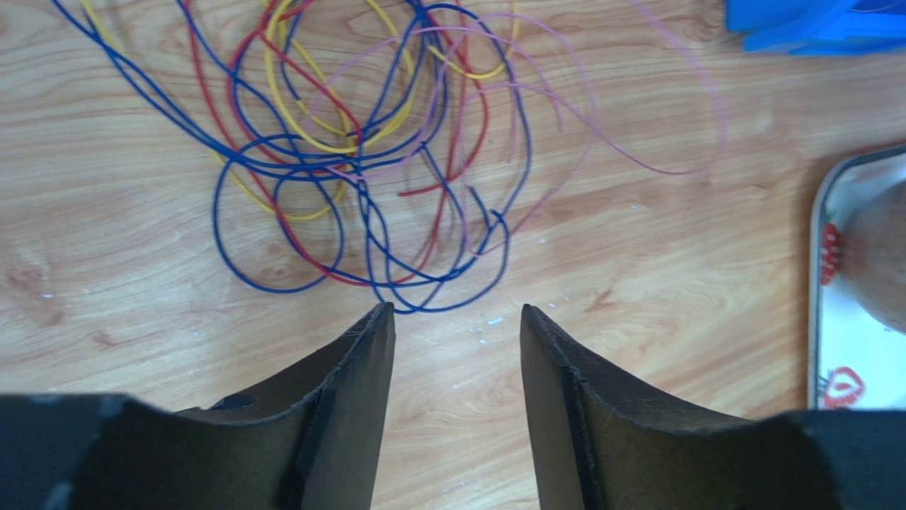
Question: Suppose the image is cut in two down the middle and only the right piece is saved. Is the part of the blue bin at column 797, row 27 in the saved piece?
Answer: yes

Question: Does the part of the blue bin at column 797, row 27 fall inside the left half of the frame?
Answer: no

